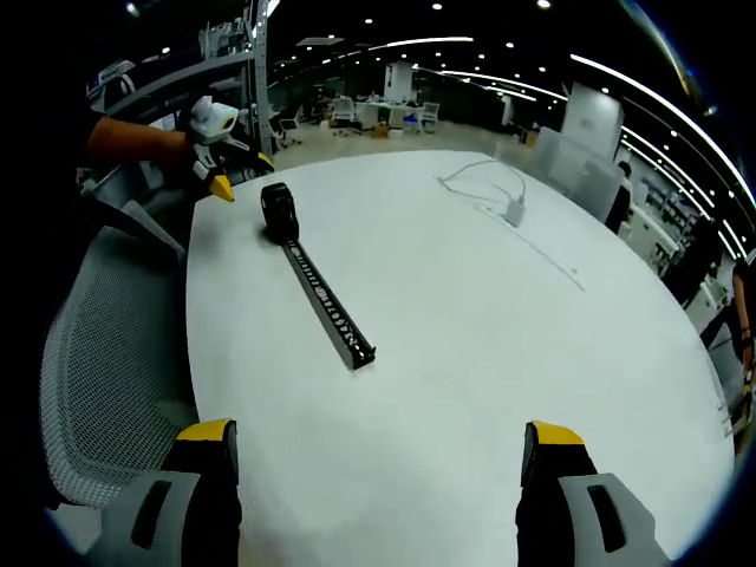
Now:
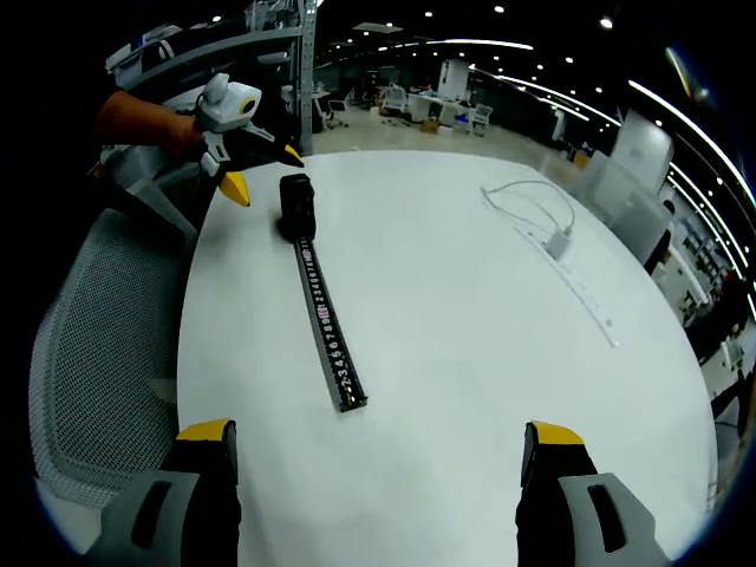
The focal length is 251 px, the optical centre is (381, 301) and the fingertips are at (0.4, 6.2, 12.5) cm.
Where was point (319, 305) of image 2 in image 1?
[316, 287]
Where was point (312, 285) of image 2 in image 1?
[306, 273]
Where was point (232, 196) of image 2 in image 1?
[220, 194]
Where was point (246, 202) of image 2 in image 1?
[231, 198]
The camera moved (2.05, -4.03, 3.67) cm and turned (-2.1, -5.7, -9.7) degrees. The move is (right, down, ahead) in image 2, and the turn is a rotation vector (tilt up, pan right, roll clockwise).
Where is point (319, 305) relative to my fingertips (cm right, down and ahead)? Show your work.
In image 1: (316, 287)
Lens distortion: small
Without the rotation = (316, 287) rotated by (2.1, 5.7, 9.7) degrees = (346, 270)
Disparity in y = 270 - 305 = -35 px
Pixels from centre = 270 - 301 = -31 px
Depth = (focal length × move down - pixels from centre × move ahead) / disparity = (251 × (-4.03) - (-31) × 3.67) / (-35) = (-1011.53 - (-113.77)) / (-35) = -897.76 / (-35) = 25.7 cm
Right of the camera ≈ -6.5 cm
Down from the camera ≈ 0.4 cm
From the fingertips = (right, down, depth) - fingertips = (-6.5, 0.4, 25.7) - (0.4, 6.2, 12.5) = (-6.9, -5.8, 13.2) cm
If I closed now, would that point be between the fingertips? no
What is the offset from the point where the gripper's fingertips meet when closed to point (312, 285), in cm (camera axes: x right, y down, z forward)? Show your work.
In image 1: (306, 273)
Lens distortion: small
Without the rotation = (306, 273) rotated by (2.1, 5.7, 9.7) degrees = (338, 254)
Disparity in y = 254 - 285 = -31 px
Pixels from centre = 254 - 301 = -47 px
Depth = (focal length × move down - pixels from centre × move ahead) / disparity = (251 × (-4.03) - (-47) × 3.67) / (-31) = (-1011.53 - (-172.49)) / (-31) = -839.04 / (-31) = 27.1 cm
Right of the camera ≈ -7.6 cm
Down from the camera ≈ -1.8 cm
From the fingertips = (right, down, depth) - fingertips = (-7.6, -1.8, 27.1) - (0.4, 6.2, 12.5) = (-8.0, -8.0, 14.6) cm
If I closed now, would that point be between the fingertips? no
